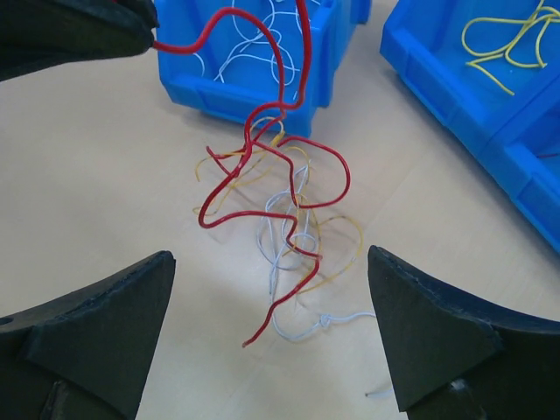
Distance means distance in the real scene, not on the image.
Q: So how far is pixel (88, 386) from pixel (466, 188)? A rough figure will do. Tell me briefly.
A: Approximately 314mm.
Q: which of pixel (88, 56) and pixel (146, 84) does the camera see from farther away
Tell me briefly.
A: I think pixel (146, 84).
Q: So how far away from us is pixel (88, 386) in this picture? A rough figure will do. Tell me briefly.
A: 84mm.
